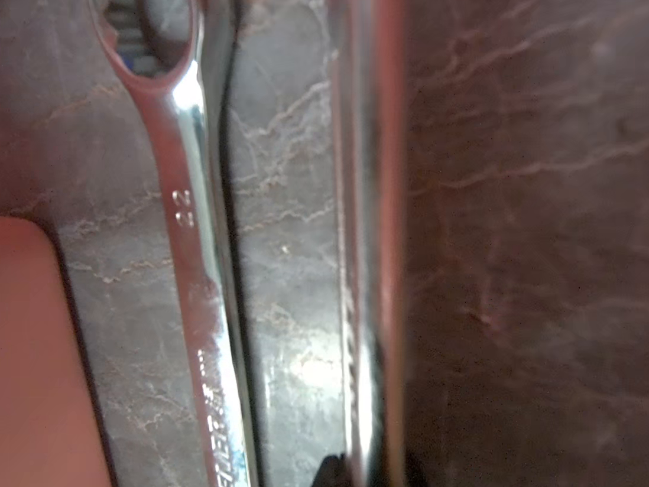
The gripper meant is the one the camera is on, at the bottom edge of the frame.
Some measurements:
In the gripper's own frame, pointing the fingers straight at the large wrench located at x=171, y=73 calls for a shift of 4.2 centimetres to the left and 8.2 centimetres up.
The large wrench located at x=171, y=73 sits 9.6 centimetres from the gripper's fingertips.
